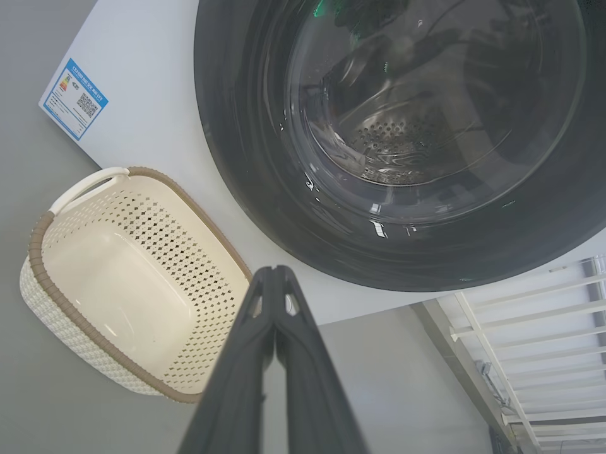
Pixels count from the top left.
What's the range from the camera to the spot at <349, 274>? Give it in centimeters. It's 42.3 centimeters away.
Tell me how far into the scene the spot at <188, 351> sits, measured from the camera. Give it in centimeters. About 47.0 centimeters.
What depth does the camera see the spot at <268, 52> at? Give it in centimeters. The camera is 30.7 centimeters from the spot at <268, 52>.
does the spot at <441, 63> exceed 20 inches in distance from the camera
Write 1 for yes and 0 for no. 0
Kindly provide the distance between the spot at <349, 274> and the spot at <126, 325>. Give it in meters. ~0.334 meters
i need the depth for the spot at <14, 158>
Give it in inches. Around 15.2 inches.
